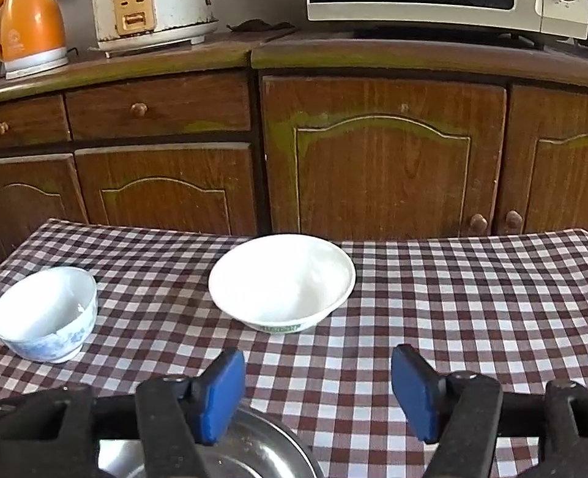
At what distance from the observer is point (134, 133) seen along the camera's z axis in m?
0.76

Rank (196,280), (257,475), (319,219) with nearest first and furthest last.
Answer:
(257,475) < (196,280) < (319,219)

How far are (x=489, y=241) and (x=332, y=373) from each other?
33.2 cm

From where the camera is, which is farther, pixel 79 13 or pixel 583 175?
pixel 79 13

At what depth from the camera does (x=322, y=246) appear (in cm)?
51.4

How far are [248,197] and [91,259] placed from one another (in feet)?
0.94

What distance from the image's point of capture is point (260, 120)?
71.1 centimetres

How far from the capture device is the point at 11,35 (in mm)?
813

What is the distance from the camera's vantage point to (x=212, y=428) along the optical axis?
95mm

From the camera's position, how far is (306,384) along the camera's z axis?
409 mm

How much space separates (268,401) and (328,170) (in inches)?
16.16

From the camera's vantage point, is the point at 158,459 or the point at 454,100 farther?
the point at 454,100

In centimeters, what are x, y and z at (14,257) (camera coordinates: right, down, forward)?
(-44.0, 2.7, 62.2)

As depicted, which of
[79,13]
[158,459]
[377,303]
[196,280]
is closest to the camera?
[158,459]

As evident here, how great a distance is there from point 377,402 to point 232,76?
0.52m

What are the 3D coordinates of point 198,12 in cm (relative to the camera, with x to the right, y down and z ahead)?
(-19.2, -44.6, 80.9)

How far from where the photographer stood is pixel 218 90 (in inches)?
27.26

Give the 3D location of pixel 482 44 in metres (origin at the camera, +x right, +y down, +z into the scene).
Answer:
(0.280, -0.293, 0.600)

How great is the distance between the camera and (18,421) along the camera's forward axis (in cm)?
7.0

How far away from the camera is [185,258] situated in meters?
0.61

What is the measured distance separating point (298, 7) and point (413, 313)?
2.813ft

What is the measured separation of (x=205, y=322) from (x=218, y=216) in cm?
34.4

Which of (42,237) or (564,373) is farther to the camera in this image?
(42,237)
